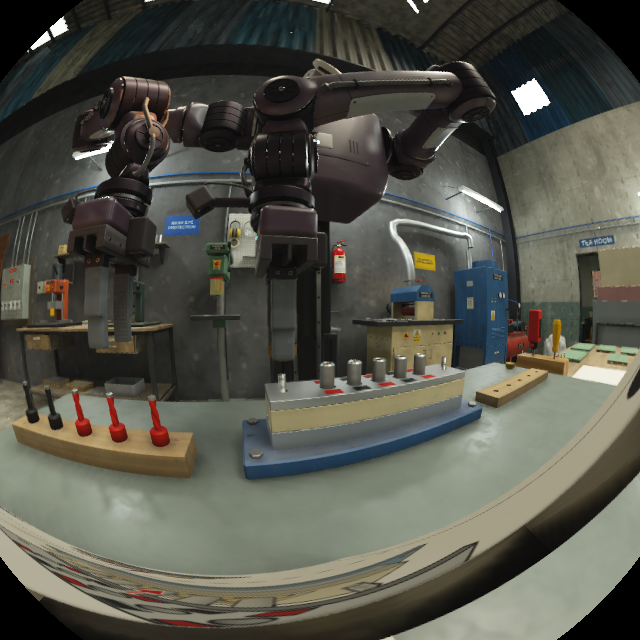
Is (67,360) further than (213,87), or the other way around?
(213,87)

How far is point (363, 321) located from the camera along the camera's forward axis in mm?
2409

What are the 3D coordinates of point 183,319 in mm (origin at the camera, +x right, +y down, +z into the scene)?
(-1456, -5, 2278)

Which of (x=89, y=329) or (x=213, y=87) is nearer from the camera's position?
(x=89, y=329)

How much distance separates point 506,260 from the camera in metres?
3.94

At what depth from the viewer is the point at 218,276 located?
73.57 inches

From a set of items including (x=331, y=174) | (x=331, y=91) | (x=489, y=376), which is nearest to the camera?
(x=331, y=91)

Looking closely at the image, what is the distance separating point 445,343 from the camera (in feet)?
8.04

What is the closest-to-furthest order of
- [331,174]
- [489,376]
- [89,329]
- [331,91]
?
[89,329]
[331,91]
[331,174]
[489,376]

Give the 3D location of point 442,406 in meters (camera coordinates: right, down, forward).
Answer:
(0.161, 0.114, 0.274)

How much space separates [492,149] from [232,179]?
6.00m

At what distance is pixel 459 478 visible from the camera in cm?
16.5

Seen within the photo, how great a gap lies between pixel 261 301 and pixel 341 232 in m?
1.27

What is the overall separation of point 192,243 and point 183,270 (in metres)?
0.31

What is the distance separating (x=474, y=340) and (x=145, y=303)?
417.3 cm

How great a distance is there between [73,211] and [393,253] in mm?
3218

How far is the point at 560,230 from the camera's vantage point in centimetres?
274.1

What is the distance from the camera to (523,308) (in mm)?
3844

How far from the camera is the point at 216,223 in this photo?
7.668ft

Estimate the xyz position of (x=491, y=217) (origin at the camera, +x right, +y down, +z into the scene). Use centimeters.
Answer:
(356.3, -212.9, 377.6)

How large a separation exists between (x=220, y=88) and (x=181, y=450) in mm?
4287

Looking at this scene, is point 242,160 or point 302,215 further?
point 242,160

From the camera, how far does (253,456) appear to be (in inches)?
7.47
